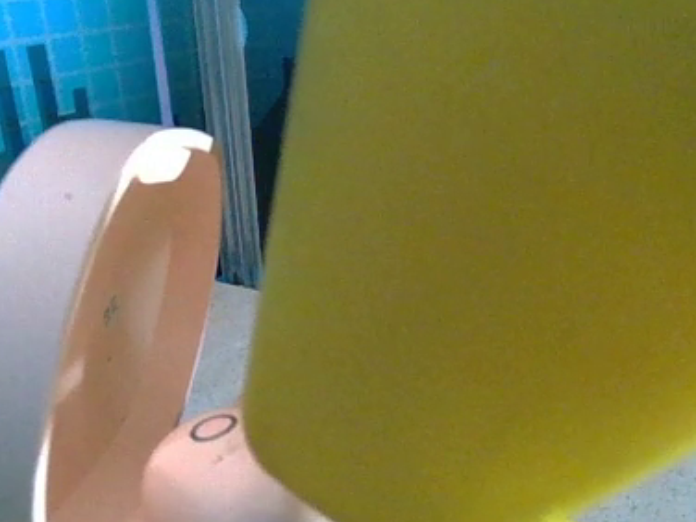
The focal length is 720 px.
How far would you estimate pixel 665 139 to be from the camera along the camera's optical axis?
0.029m

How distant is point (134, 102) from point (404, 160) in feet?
2.521

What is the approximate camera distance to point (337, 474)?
0.040 meters

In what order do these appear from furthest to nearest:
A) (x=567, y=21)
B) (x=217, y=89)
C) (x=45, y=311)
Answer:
(x=217, y=89)
(x=45, y=311)
(x=567, y=21)

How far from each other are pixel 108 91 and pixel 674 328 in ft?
2.462

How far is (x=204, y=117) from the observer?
2.757 feet

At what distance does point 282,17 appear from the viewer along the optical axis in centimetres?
78.1

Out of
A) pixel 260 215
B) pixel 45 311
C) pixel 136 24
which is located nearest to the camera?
pixel 45 311

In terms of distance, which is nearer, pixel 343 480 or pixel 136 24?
pixel 343 480

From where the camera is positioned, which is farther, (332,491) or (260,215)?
(260,215)

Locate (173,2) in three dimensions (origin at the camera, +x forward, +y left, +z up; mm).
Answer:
(770, 188, 276)

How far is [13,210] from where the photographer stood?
0.190 ft

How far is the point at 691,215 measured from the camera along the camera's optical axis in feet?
0.098

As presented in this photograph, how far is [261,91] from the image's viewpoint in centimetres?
82.7

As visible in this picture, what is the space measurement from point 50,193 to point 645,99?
47mm

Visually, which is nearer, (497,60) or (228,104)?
(497,60)

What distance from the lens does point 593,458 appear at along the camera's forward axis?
0.035 m

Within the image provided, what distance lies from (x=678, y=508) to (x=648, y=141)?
526 millimetres

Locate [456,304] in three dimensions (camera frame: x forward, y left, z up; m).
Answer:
(0.034, -0.005, -0.002)

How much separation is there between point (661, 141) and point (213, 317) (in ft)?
2.522

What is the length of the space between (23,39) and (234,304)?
1.128 ft

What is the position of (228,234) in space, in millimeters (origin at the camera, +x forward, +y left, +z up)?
(888, 149, 33)

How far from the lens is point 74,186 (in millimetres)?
60
